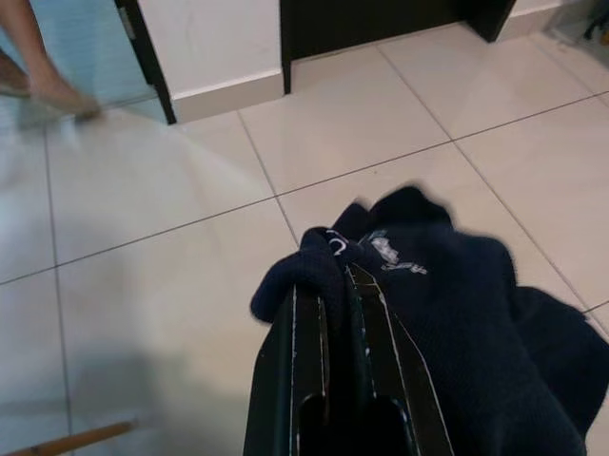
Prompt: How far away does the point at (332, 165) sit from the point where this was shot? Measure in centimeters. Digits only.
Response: 102.1

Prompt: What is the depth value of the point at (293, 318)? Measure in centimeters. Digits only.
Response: 7.7

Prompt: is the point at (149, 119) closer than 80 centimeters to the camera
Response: No.

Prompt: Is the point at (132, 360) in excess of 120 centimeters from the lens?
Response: No.

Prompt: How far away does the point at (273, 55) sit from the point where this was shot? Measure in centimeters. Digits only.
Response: 103.4

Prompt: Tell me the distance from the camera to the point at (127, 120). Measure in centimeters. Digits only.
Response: 108.1

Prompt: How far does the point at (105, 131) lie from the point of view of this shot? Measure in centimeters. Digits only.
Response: 105.7

